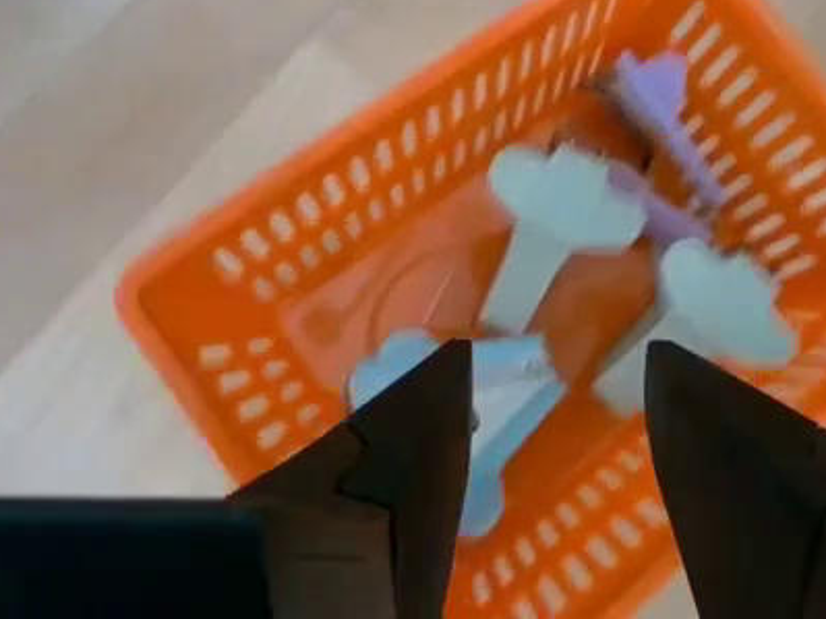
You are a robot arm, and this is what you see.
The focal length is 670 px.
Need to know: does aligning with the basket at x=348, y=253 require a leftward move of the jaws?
yes
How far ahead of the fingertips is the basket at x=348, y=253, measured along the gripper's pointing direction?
7.7 centimeters
